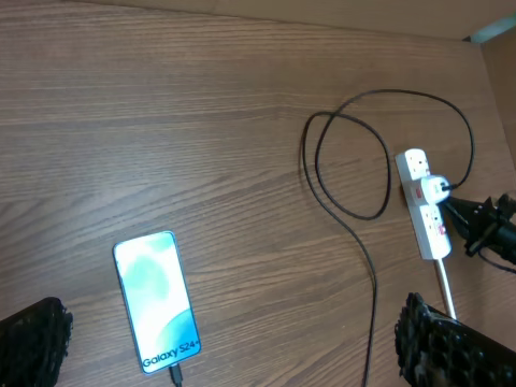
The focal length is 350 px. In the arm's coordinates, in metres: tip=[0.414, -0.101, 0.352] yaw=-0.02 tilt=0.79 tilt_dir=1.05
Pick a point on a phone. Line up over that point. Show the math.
Phone: at (145, 256)
Where the gripper would land: (102, 281)
Error right in the image ≈ 0.046 m
Error up in the image ≈ 0.030 m
Image right, in the arm's axes = (cos(yaw), sin(yaw)) = (cos(-0.02), sin(-0.02)) = (1.000, -0.020)
Image up, in the arm's axes = (-sin(yaw), cos(yaw)) = (0.020, 1.000)
Move = error right × image right + error up × image up = 0.046 × (1.000, -0.020) + 0.030 × (0.020, 1.000) = (0.047, 0.029) m
New position = tip + move = (0.414, -0.101) + (0.047, 0.029) = (0.461, -0.072) m
Length of the move = √(0.047² + 0.029²) = 0.055 m
Lined up before moving (within 0.02 m)? 0.055 ≥ 0.02, so no
